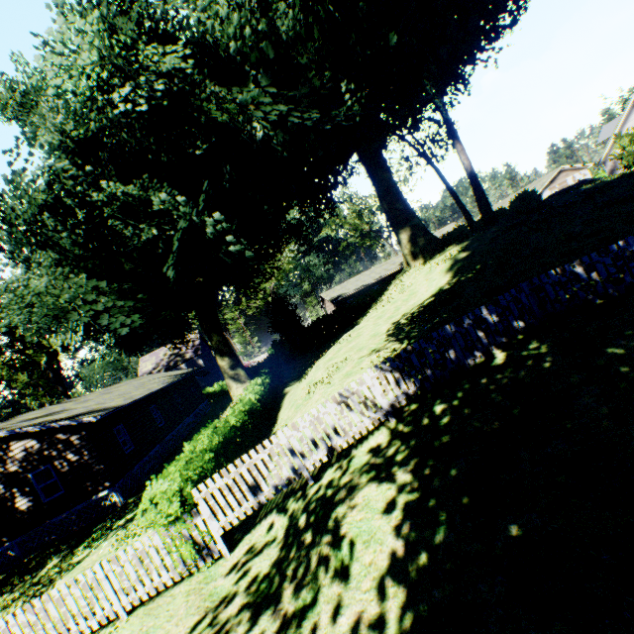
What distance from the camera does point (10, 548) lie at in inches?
599

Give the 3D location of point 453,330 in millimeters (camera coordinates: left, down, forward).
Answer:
(-3545, 348, 8250)

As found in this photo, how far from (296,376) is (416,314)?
1366 centimetres

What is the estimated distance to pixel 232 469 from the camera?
7473 millimetres

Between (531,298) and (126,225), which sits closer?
(531,298)

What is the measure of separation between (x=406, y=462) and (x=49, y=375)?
137 feet

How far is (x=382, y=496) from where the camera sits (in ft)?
20.1

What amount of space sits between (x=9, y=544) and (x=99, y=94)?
21219 mm

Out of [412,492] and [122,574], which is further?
[122,574]

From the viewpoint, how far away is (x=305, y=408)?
12492 mm

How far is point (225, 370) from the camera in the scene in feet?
82.9

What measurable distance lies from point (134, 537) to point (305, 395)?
7861 millimetres

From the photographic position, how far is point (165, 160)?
14984mm

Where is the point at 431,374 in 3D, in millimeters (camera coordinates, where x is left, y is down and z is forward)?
(-2935, 1487, 8133)

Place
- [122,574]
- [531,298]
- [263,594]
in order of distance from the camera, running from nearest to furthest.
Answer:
[263,594] → [122,574] → [531,298]

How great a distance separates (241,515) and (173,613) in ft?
6.74

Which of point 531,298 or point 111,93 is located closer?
point 531,298

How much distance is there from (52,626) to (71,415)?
11.9 metres

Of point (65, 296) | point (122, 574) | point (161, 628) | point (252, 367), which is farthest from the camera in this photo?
point (252, 367)

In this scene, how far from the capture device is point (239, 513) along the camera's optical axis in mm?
7445

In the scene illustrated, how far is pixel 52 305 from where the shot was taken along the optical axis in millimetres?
19391

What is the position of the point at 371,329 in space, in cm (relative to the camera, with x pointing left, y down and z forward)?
(-301, 68, 1733)

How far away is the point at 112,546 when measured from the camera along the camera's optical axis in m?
11.3
